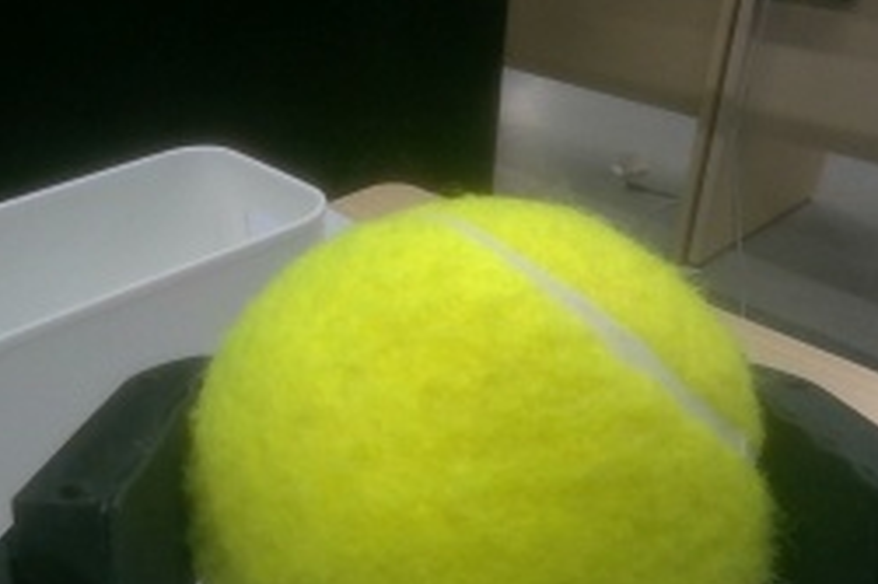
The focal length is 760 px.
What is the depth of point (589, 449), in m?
0.07
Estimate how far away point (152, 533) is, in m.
0.07
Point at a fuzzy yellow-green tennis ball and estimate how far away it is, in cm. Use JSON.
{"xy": [480, 501], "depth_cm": 6.8}
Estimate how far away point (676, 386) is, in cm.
7.3
